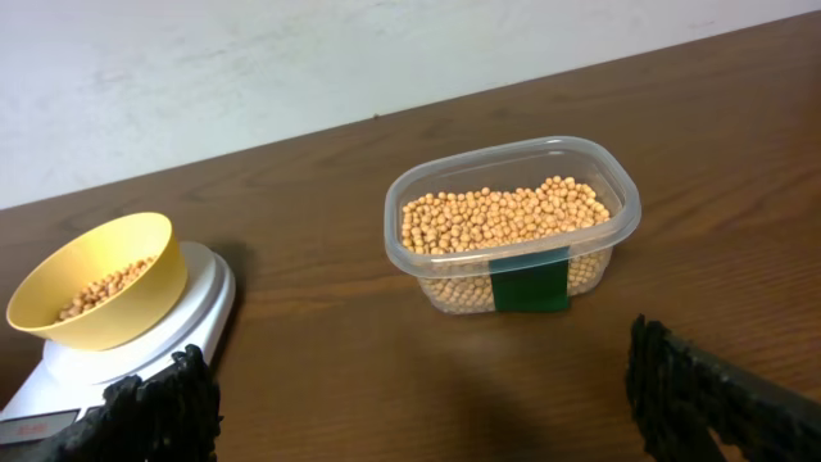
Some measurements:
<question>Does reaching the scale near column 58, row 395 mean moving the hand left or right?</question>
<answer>Hmm, left.</answer>
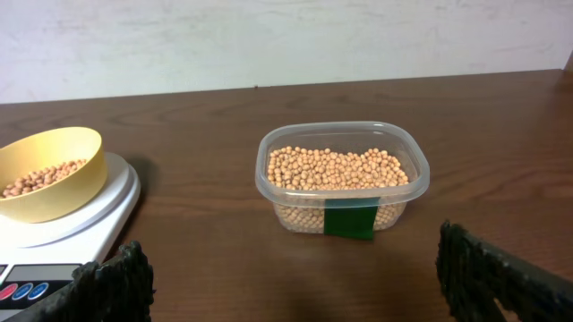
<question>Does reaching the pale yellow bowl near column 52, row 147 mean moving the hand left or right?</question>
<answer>Hmm, left.</answer>
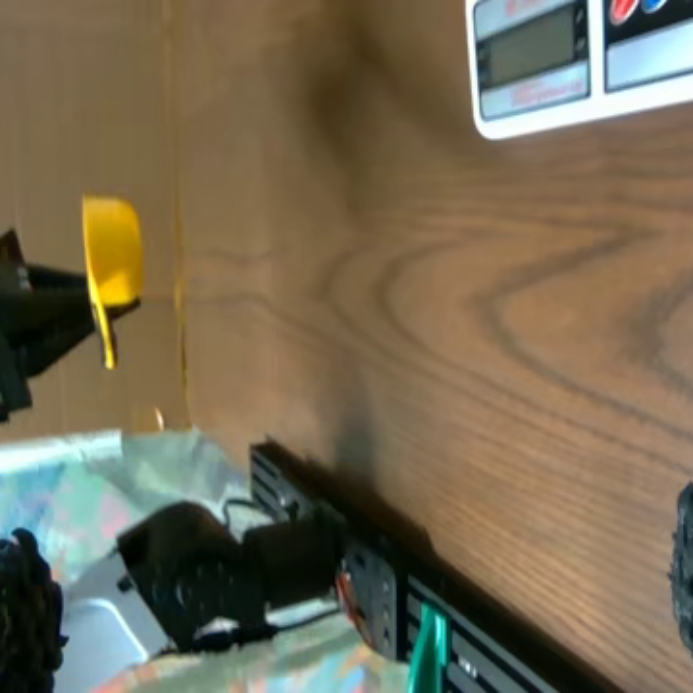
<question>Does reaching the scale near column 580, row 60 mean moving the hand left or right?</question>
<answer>Hmm, right.</answer>
